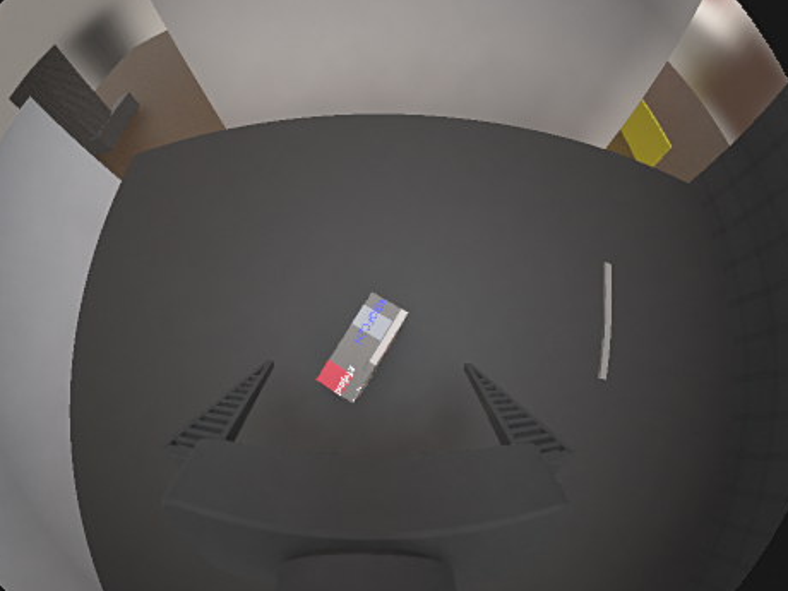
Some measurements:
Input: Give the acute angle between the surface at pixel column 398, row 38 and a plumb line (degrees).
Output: 0
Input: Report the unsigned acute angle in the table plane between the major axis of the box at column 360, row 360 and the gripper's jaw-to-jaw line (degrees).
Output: 59
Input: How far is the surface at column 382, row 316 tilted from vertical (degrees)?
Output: 90
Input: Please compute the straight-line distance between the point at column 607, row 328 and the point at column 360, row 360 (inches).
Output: 8.8
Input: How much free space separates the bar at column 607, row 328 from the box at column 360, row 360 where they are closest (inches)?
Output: 7.3
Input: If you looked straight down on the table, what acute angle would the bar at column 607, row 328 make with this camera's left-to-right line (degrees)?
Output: 76
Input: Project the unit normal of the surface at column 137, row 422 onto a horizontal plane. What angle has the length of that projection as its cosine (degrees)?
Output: 90
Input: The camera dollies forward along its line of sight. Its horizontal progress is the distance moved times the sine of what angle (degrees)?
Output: 15
